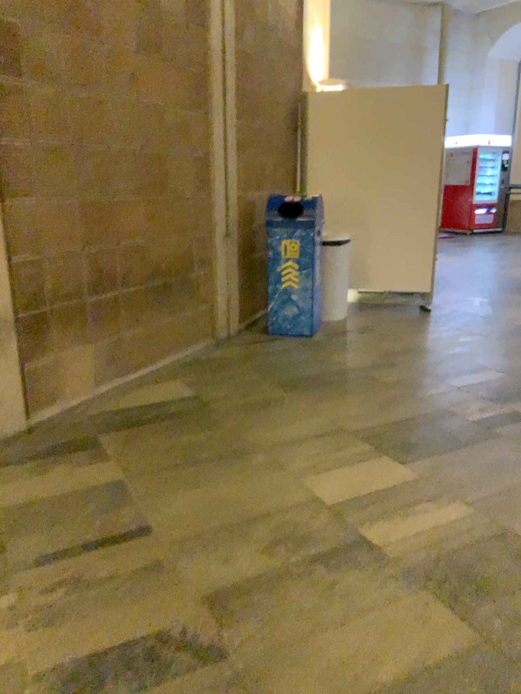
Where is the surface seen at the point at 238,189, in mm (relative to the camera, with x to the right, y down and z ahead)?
(-155, -1124, 4355)

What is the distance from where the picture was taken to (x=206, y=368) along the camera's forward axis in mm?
3688

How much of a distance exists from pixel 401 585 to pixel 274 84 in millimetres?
4328

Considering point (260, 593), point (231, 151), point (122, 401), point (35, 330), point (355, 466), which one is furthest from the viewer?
point (231, 151)

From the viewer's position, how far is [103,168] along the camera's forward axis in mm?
3018

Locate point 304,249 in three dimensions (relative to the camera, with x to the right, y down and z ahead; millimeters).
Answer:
(330, -668, 4305)

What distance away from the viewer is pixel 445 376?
11.4ft

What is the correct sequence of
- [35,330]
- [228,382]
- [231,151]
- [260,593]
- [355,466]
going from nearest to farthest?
[260,593], [355,466], [35,330], [228,382], [231,151]

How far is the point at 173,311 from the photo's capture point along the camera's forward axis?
375 cm

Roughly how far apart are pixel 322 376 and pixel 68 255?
63.3 inches

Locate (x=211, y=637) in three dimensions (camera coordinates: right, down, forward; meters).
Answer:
(-0.12, 0.78, 1.52)

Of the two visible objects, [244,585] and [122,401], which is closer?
[244,585]

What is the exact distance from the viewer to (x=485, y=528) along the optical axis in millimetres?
1963

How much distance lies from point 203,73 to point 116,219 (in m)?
1.27

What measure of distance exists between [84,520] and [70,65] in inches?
81.6

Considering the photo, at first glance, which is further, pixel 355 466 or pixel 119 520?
pixel 355 466

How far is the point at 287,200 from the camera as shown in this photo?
14.4ft

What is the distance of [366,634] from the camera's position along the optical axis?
1520 mm

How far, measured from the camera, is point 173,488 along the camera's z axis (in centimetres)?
225

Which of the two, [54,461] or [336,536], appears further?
[54,461]

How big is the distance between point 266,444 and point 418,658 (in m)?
1.28

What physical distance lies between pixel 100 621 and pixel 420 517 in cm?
111

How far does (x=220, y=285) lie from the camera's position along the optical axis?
4.19 metres
